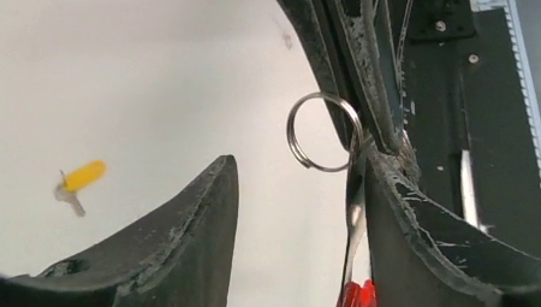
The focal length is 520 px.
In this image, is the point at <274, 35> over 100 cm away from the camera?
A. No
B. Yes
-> A. No
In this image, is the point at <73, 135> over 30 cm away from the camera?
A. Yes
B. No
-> A. Yes
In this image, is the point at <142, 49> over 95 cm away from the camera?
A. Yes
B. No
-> B. No
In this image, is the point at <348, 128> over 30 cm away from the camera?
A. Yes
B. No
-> B. No
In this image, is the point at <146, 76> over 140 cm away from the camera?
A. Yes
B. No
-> B. No
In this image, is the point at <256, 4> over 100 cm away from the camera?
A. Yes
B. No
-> B. No
